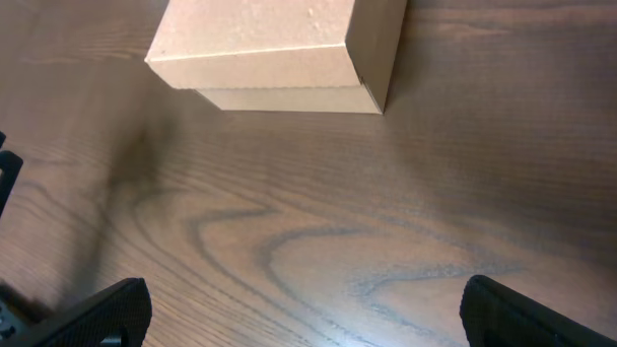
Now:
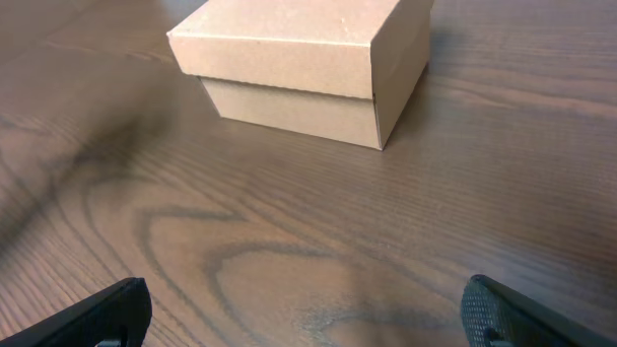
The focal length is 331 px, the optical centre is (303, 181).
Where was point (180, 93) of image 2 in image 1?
[174, 91]
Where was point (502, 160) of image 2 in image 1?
[501, 99]
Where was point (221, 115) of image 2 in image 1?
[221, 108]
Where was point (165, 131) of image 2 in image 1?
[177, 137]
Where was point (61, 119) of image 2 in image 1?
[79, 144]
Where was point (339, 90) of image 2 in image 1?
[327, 82]
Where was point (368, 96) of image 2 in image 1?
[356, 83]
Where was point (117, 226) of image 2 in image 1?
[173, 239]
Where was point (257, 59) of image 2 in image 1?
[239, 68]
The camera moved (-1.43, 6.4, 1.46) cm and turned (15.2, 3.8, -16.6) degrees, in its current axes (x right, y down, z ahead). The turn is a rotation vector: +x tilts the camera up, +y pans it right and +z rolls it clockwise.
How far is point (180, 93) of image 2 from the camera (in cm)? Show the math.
Same point in image 1: (174, 91)
Lens distortion: small
With the camera's turn undone = (174, 91) rotated by (-15.2, -3.8, 16.6) degrees = (174, 144)
Parallax in y = 144 - 93 = 51 px
Pixels from centre = 144 - 181 = -37 px
Depth = (focal length × move down - pixels from centre × move ahead) / parallax = (331 × 6.4 - (-37) × 1.46) / 51 = (2118.4 - (-54.02)) / 51 = 2172.42 / 51 = 42.6 cm
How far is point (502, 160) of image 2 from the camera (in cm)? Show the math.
Same point in image 1: (501, 99)
Lens distortion: small
With the camera's turn undone = (501, 99) rotated by (-15.2, -3.8, 16.6) degrees = (473, 242)
Parallax in y = 242 - 160 = 82 px
Pixels from centre = 242 - 181 = 61 px
Depth = (focal length × move down - pixels from centre × move ahead) / parallax = (331 × 6.4 - 61 × 1.46) / 82 = (2118.4 - 89.06) / 82 = 2029.34 / 82 = 24.7 cm
